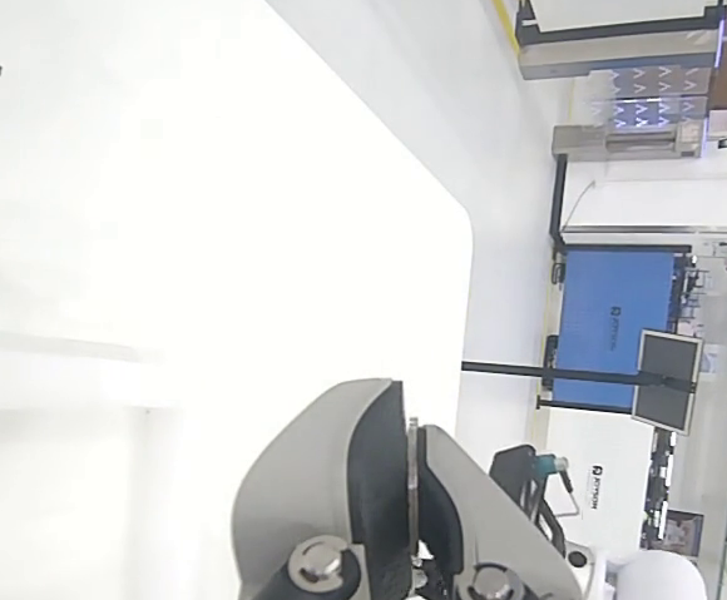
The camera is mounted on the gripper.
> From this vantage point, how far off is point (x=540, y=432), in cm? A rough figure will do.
It's about 446 cm away.
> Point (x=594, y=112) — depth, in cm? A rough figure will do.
Depth: 459 cm.
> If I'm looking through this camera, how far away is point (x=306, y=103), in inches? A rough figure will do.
Looks like 18 in.
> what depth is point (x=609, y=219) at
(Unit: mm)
Estimated at 4498 mm.
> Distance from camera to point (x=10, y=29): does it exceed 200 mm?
yes
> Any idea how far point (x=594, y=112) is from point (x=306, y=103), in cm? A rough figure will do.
Estimated: 465 cm.
